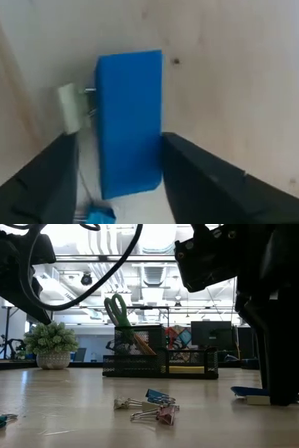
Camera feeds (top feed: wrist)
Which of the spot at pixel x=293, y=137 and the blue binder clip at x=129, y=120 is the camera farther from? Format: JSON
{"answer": "spot at pixel x=293, y=137"}

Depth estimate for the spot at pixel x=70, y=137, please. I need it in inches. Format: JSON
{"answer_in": 3.8}

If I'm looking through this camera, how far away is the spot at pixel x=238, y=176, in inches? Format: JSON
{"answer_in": 3.2}

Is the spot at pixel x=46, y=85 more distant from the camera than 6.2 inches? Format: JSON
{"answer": false}

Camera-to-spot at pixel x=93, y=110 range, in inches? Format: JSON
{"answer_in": 3.9}

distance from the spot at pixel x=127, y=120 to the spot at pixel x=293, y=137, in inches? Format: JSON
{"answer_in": 2.5}

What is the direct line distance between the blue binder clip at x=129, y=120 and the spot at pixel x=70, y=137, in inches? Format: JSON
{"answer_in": 0.7}

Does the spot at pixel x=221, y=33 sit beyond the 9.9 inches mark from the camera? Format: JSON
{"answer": false}

